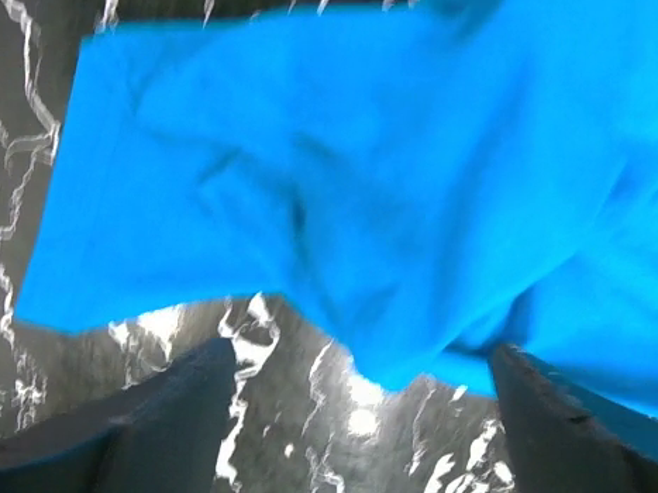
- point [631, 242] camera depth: 23 centimeters.
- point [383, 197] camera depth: 21 centimeters.
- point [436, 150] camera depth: 21 centimeters.
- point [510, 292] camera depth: 19 centimeters.
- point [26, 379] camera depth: 25 centimeters.
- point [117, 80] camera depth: 22 centimeters.
